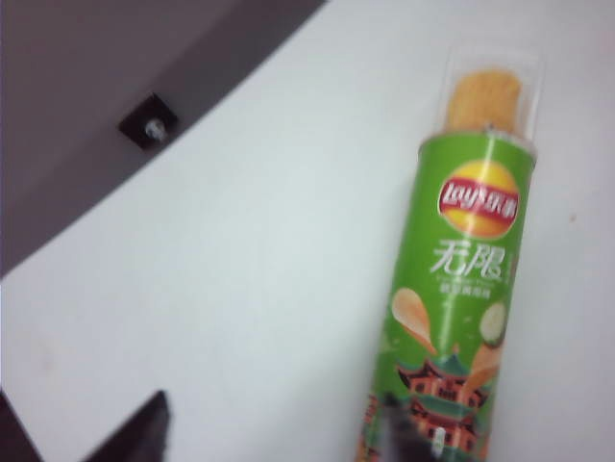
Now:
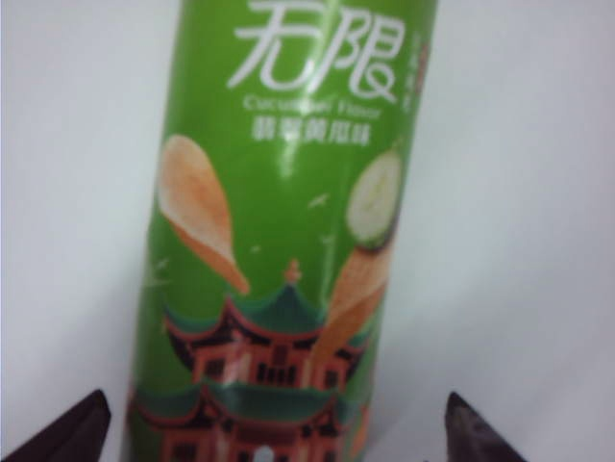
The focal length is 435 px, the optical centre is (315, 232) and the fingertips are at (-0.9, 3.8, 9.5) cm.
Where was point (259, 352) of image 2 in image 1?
[439, 382]
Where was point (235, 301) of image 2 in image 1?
[430, 358]
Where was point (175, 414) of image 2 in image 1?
[400, 406]
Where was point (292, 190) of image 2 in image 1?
[456, 313]
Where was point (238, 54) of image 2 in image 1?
[435, 259]
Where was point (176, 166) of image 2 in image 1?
[403, 300]
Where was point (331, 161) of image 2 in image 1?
[473, 303]
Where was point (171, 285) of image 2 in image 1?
[399, 350]
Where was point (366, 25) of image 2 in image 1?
[488, 250]
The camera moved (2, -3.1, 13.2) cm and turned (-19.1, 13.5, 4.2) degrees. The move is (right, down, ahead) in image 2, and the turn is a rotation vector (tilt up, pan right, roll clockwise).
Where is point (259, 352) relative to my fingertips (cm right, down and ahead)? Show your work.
In image 1: (439, 382)
Lens distortion: small
Without the rotation = (439, 382) rotated by (19.1, -13.5, -4.2) degrees = (334, 223)
Disparity in y = 223 - 352 = -129 px
Pixels from centre = 223 - 232 = -9 px
Depth = (focal length * move down - pixels from centre * move ahead) / disparity = (435 * (-3.1) - (-9) * 13.2) / (-129) = (-1348.5 - (-118.8)) / (-129) = -1229.7 / (-129) = 9.5 cm
Right of the camera = (x - centre x) * depth / focal length = (259 - 315) * 9.5 / 435 = -1.2 cm
Down from the camera = (y - centre y) * depth / focal length = (352 - 232) * 9.5 / 435 = 2.6 cm
From the fingertips = (right, down, depth) - fingertips = (-1.2, 2.6, 9.5) - (-0.9, 3.8, 9.5) = (-0.3, -1.2, 0.0) cm
Is that point where the fingertips would close? maybe
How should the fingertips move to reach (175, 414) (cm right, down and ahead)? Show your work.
In image 1: (400, 406)
Lens distortion: small
Without the rotation = (400, 406) rotated by (19.1, -13.5, -4.2) degrees = (300, 248)
Disparity in y = 248 - 414 = -166 px
Pixels from centre = 248 - 232 = 16 px
Depth = (focal length * move down - pixels from centre * move ahead) / disparity = (435 * (-3.1) - 16 * 13.2) / (-166) = (-1348.5 - 211.2) / (-166) = -1559.7 / (-166) = 9.4 cm
Right of the camera = (x - centre x) * depth / focal length = (175 - 315) * 9.4 / 435 = -3.0 cm
Down from the camera = (y - centre y) * depth / focal length = (414 - 232) * 9.4 / 435 = 3.9 cm
From the fingertips = (right, down, depth) - fingertips = (-3.0, 3.9, 9.4) - (-0.9, 3.8, 9.5) = (-2.1, 0.1, -0.1) cm
Is that point where the fingertips would close? maybe
